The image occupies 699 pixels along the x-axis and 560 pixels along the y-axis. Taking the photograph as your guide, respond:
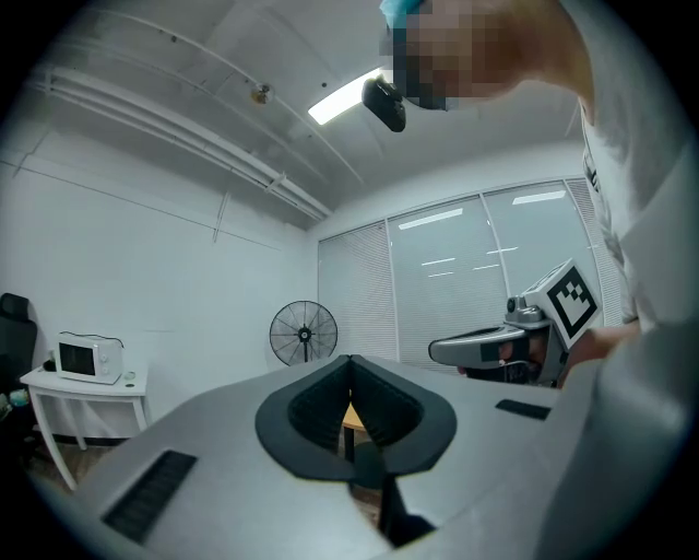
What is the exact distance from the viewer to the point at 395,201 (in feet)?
6.302

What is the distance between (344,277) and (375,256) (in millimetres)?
489

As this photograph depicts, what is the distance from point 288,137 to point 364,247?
1.863 m

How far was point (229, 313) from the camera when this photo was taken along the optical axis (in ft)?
5.068

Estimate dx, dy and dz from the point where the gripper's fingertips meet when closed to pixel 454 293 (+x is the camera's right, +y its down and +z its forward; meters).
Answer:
(1.023, 0.089, 1.356)

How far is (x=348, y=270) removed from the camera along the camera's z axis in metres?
2.145

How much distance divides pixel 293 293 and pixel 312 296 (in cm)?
28.9

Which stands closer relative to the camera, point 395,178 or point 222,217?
point 222,217

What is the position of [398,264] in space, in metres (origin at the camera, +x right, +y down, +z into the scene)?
(0.542, -0.170, 1.814)

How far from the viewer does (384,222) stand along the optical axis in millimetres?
1966

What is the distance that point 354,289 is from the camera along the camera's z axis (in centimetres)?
206.4

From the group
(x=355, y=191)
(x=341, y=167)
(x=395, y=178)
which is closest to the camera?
(x=395, y=178)

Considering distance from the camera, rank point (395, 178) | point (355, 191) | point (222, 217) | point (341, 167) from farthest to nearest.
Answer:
point (341, 167) → point (355, 191) → point (395, 178) → point (222, 217)

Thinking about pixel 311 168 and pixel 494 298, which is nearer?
pixel 494 298

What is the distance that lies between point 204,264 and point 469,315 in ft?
8.780

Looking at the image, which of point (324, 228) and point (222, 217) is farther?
point (324, 228)

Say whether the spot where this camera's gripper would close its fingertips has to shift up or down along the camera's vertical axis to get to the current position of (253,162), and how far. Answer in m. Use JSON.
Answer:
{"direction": "up", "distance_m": 1.263}

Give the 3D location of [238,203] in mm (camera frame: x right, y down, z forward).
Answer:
(-1390, -942, 1738)

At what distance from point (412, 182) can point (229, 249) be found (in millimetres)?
2334

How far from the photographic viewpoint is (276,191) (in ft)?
5.932

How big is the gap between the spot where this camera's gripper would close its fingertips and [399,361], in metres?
1.819

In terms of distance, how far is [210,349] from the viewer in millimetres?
1302

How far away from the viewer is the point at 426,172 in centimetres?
176.1

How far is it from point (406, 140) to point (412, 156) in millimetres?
373

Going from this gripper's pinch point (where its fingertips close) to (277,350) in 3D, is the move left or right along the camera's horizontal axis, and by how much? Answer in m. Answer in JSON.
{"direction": "left", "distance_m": 0.797}

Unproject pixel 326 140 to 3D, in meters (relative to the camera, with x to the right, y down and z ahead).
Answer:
(-0.253, -1.469, 1.442)

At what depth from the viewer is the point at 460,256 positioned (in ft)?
4.850
